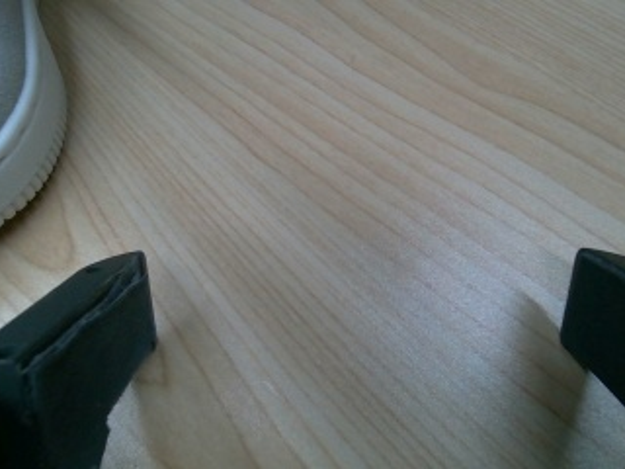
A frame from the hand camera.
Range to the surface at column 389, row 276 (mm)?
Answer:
105 millimeters
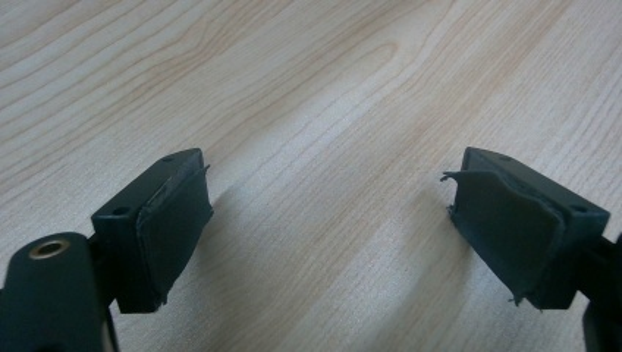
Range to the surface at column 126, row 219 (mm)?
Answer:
62 millimeters
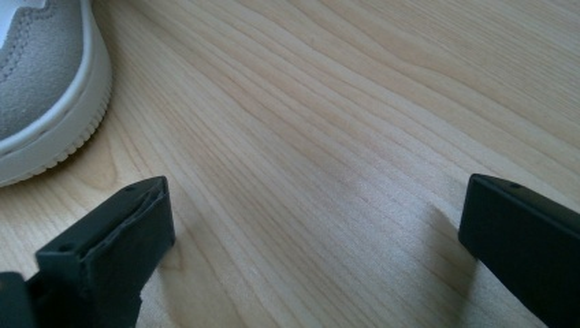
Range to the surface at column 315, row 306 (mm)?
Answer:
88 millimeters
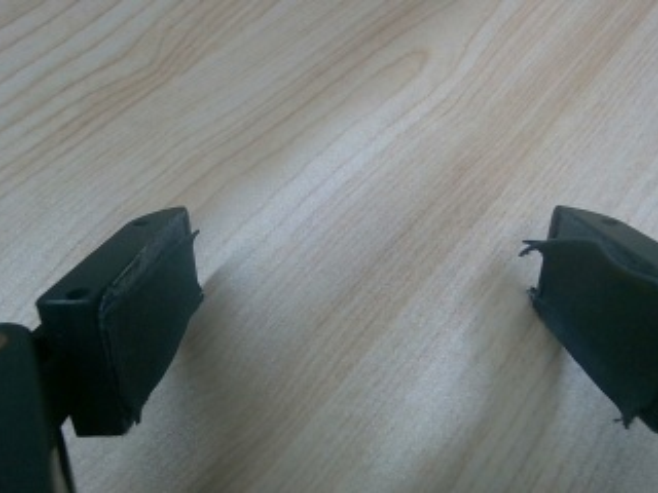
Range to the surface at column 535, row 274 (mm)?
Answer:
108 millimeters
